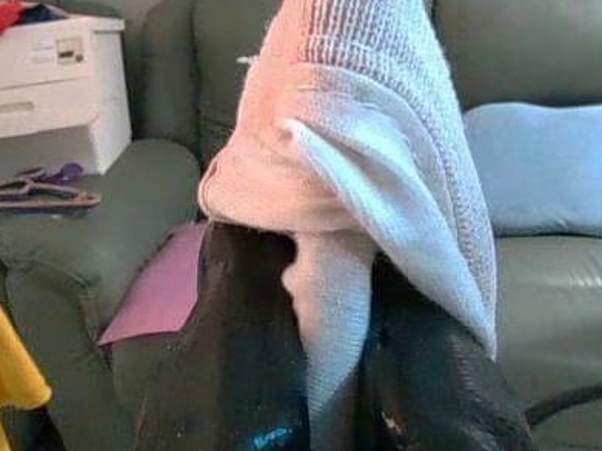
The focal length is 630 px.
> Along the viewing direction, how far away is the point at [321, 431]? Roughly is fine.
Approx. 7 cm
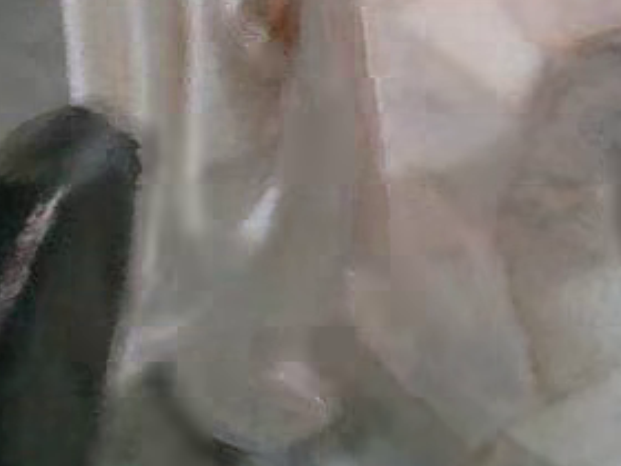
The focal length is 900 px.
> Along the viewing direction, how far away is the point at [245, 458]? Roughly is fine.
Approx. 75 cm
